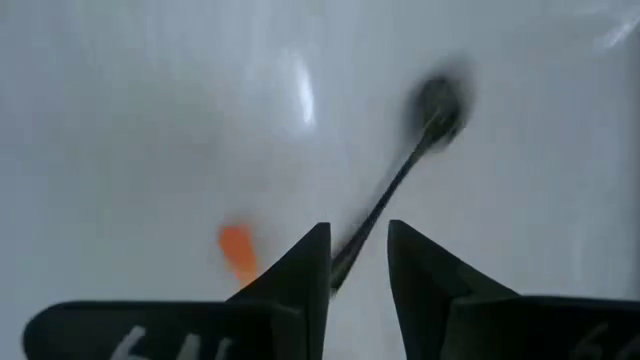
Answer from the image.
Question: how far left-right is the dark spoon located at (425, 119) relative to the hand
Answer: Right: 6.0 centimeters

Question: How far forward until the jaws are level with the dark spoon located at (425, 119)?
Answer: Around 12.8 centimeters

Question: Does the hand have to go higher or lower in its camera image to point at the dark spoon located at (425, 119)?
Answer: Up

